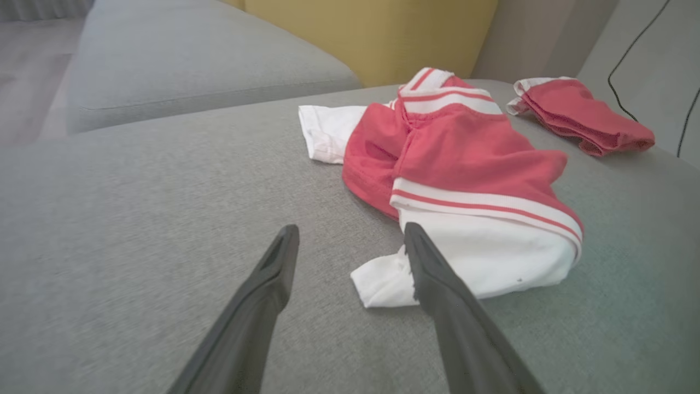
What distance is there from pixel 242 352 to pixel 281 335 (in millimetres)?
79

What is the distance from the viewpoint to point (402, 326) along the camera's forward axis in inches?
5.57

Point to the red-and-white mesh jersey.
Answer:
(465, 164)

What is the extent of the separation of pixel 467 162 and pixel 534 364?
117 mm

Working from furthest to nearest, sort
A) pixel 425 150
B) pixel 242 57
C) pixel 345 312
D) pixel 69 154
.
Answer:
pixel 242 57 → pixel 69 154 → pixel 425 150 → pixel 345 312

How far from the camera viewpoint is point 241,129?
276mm

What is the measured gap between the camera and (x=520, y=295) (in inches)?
6.53

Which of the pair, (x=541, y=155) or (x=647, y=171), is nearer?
(x=541, y=155)

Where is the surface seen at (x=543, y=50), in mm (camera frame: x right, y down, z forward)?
(441, -316, 587)

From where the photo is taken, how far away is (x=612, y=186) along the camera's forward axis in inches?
11.08

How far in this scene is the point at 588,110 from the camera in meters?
0.338

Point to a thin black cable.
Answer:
[610, 76]

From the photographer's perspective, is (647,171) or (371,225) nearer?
(371,225)

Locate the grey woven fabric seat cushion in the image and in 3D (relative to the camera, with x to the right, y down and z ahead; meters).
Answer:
[136, 219], at (-0.140, 0.020, 0.175)

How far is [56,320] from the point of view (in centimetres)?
12.3

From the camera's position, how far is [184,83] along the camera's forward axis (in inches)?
17.65

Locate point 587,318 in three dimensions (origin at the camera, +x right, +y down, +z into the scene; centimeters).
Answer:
(15.3, 8.2, 16.4)

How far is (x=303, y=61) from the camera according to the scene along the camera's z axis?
58.5cm

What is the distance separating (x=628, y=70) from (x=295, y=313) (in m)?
1.004

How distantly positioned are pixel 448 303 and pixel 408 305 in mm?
85
